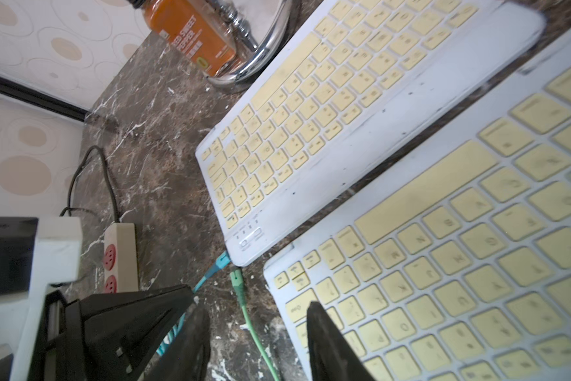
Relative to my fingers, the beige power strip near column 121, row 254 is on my left.
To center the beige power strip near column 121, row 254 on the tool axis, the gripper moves 21.1 centimeters to the left and 14.4 centimeters down.
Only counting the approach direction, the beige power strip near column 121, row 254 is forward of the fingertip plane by 19.2 centimeters.
